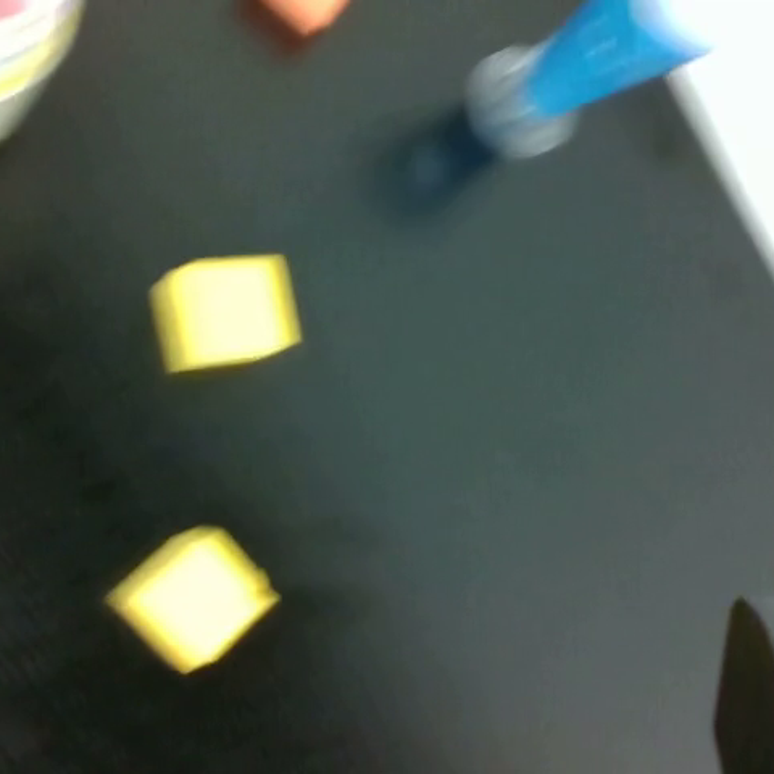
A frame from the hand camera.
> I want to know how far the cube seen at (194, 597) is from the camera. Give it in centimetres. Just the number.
37.5
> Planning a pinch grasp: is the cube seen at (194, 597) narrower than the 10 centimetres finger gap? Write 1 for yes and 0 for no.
1
